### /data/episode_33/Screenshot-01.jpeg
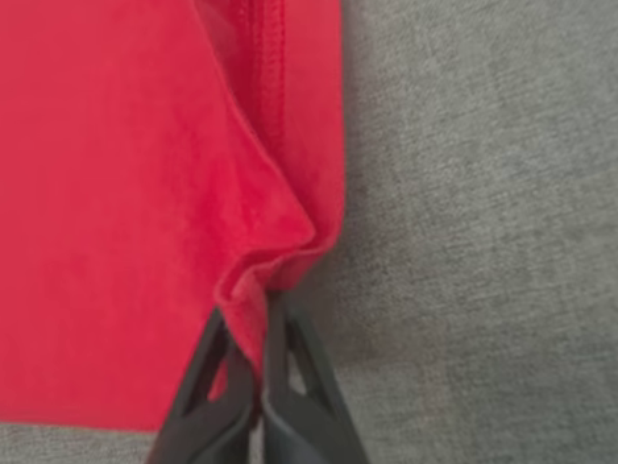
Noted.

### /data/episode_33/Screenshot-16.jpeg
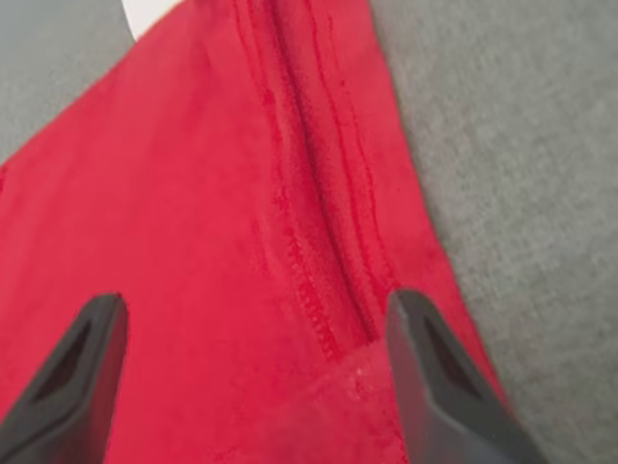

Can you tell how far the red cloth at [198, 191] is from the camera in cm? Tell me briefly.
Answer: Approximately 18.8 cm.
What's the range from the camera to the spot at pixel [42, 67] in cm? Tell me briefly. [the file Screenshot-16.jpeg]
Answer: It's about 30.1 cm away.
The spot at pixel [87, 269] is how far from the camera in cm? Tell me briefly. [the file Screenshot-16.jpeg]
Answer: Close to 21.0 cm.
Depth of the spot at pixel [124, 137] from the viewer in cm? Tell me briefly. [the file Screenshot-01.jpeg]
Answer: It's about 14.0 cm away.
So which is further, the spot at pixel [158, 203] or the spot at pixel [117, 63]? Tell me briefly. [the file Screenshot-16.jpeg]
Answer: the spot at pixel [117, 63]
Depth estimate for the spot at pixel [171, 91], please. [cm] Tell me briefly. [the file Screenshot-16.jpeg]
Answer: I'd say 20.7 cm.
